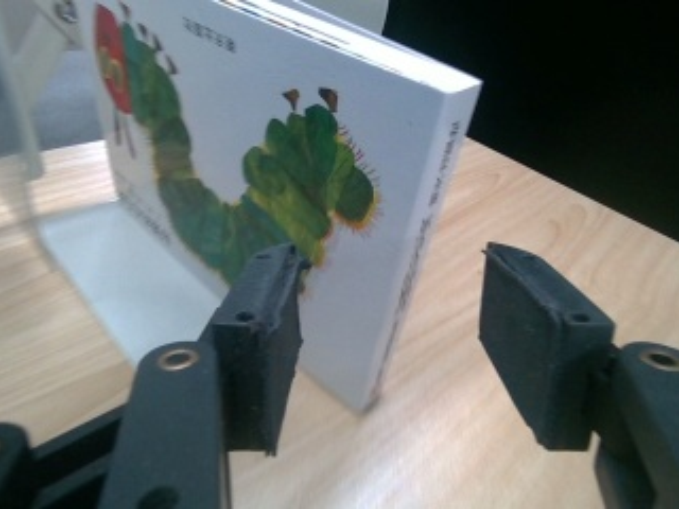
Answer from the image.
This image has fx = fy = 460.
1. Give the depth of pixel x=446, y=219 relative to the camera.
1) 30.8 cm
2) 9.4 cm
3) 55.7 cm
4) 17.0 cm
1)
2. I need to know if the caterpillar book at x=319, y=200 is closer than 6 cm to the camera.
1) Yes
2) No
2)
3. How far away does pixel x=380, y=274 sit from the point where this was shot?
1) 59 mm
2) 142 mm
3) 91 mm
2)
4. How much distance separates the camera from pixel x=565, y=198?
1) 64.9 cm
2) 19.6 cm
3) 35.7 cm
3)
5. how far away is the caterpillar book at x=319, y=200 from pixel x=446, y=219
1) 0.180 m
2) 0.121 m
1)
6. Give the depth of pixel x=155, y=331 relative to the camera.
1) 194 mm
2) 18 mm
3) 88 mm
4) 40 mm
1)
